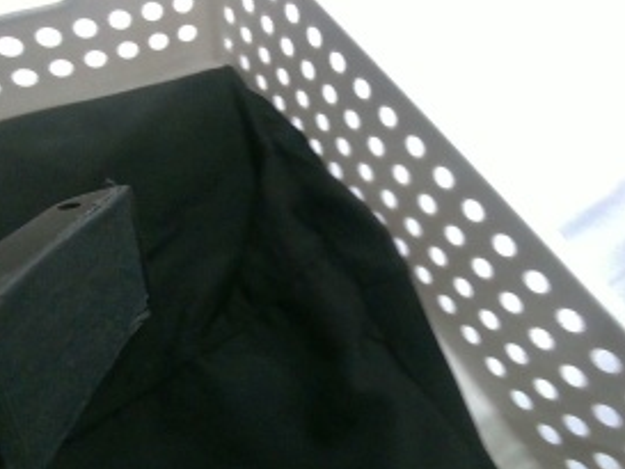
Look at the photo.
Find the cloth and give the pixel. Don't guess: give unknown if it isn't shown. (252,353)
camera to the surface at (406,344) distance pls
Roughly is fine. That's 19 cm.
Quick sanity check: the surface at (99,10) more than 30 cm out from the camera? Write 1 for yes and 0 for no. 0
